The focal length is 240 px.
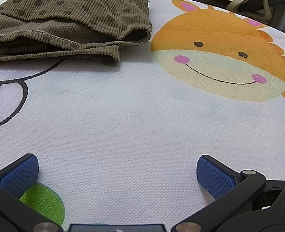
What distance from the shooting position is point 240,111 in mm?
207

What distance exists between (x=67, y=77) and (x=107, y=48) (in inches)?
1.97

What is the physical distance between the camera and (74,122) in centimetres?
18.4

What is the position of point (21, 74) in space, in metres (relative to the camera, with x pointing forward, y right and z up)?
(0.227, -0.124, 0.043)

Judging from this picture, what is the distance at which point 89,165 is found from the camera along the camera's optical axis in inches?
6.12

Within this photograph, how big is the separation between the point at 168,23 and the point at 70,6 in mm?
151

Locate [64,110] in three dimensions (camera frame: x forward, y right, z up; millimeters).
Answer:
(193, -64, 4)

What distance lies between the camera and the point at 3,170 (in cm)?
9.5

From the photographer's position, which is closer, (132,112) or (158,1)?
(132,112)

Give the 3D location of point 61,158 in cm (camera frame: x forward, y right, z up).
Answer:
(15.7, -5.4, -2.9)

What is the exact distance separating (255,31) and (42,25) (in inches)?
12.42

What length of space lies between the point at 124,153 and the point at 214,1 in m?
1.207

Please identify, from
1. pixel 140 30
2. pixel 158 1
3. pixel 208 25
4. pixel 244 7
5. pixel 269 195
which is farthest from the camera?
pixel 244 7

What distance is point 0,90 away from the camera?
0.674ft

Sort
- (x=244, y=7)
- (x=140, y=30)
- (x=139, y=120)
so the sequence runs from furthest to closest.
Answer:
1. (x=244, y=7)
2. (x=140, y=30)
3. (x=139, y=120)

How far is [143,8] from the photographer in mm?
303

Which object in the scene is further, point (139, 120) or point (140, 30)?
point (140, 30)

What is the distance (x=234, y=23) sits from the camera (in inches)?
14.23

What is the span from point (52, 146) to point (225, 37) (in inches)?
11.06

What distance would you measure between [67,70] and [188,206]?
0.572 feet

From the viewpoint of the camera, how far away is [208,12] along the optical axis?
1.262 ft

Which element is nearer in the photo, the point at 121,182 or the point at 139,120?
the point at 121,182

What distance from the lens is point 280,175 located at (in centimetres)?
15.6
